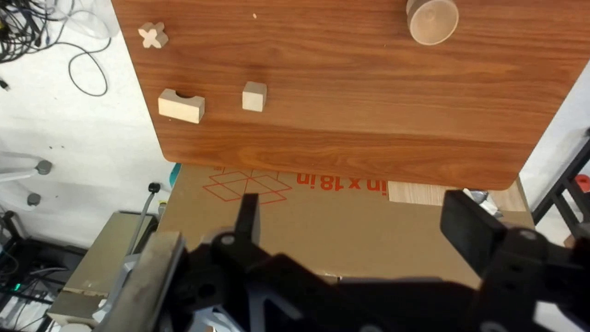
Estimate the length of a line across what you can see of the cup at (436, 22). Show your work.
Actual span ~ 4.9 cm
Edges: (407, 22), (457, 22)
Span in pixels = 457 - 407 = 50 px
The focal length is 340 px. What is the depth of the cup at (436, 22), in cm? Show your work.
Distance from the camera = focal length * actual span / span in pixels = 340 * 4.9 / 50 = 33.3 cm
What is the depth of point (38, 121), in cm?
178.5
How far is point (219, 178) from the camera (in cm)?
62.4
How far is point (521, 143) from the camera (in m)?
0.495
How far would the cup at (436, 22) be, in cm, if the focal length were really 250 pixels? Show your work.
Distance from the camera = focal length * actual span / span in pixels = 250 * 4.9 / 50 = 24.5 cm
